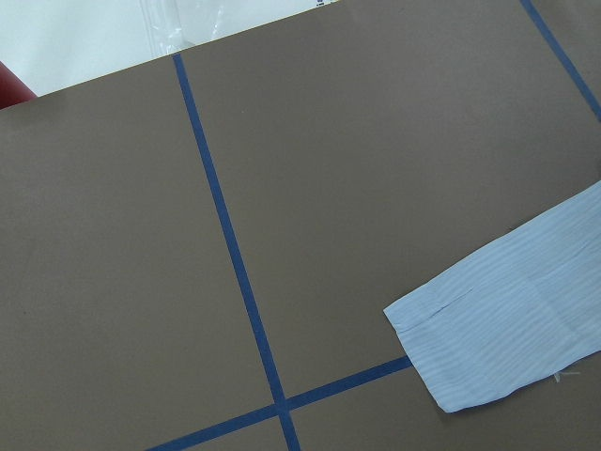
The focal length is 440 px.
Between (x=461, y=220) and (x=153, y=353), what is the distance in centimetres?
31.6

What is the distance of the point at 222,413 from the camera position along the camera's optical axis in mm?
381

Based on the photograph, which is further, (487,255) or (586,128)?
(586,128)

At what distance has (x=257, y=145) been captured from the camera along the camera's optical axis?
1.512 feet

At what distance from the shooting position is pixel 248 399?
38.3cm

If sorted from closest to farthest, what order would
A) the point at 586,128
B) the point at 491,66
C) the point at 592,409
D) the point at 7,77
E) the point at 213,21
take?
the point at 592,409 < the point at 586,128 < the point at 491,66 < the point at 7,77 < the point at 213,21

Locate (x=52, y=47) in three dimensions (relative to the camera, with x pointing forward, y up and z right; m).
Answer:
(0.646, 0.268, -0.370)

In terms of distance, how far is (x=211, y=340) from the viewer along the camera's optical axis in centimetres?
40.1

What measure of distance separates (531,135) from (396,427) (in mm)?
315

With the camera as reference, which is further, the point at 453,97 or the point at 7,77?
the point at 7,77

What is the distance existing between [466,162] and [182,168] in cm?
29.1

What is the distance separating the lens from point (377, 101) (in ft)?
1.539

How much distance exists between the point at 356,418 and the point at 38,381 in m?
0.290

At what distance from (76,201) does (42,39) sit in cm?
35.8

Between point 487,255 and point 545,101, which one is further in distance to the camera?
point 545,101

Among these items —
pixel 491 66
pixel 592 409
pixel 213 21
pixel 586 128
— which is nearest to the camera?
pixel 592 409

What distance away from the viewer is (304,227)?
430mm

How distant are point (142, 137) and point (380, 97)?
0.856 feet

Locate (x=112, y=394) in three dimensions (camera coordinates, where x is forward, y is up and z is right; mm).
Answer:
(391, -149, -169)

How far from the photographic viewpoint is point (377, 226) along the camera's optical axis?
16.75 inches

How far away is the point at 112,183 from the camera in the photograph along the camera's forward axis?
45.7 cm

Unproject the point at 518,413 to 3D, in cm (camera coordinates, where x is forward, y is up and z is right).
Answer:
(36.8, -15.7, 18.4)

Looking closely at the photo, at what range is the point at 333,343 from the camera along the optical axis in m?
0.394
